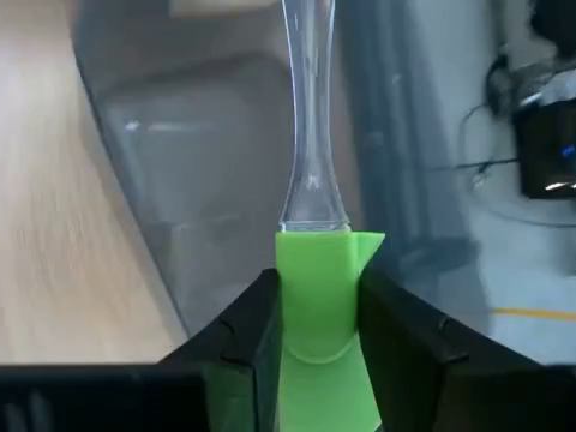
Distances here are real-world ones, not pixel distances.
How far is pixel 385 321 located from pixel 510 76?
90.09 inches

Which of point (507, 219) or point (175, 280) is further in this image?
point (507, 219)

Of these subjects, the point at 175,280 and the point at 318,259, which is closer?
the point at 318,259

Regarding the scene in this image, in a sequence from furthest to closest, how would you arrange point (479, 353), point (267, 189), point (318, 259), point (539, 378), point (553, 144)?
point (553, 144) → point (267, 189) → point (318, 259) → point (479, 353) → point (539, 378)

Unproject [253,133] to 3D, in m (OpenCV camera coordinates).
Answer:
(-0.019, -0.045, 0.213)

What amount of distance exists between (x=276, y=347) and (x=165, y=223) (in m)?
0.122

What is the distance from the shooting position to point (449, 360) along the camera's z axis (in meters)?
0.059

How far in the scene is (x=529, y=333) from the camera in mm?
2076

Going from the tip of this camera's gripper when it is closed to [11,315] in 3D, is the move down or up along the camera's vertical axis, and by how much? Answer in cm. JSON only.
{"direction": "down", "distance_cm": 2.1}

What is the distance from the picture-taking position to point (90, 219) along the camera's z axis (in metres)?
0.168

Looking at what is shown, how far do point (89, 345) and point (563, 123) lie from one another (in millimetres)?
2257

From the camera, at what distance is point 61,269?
16.2cm

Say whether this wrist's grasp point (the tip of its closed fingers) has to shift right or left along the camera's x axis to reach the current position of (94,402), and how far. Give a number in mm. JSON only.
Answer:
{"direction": "left", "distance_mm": 26}

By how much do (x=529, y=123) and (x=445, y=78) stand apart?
1.968 ft

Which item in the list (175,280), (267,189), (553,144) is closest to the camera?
(175,280)

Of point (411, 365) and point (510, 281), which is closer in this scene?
point (411, 365)

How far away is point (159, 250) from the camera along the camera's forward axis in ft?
0.602

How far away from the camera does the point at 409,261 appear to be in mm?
209

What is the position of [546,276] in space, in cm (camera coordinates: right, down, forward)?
(144.5, 33.9, 218.2)

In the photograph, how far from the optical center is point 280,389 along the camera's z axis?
0.099m

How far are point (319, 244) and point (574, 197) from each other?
90.25 inches

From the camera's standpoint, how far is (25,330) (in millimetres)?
154

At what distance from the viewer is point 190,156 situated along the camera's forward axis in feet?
0.634

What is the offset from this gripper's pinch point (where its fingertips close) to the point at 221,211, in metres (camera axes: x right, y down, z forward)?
(-0.043, -0.021, 0.092)

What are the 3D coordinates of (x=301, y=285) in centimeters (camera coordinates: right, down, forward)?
(0.3, 1.7, 9.4)

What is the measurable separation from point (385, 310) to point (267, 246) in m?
0.138

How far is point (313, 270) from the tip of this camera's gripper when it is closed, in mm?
17
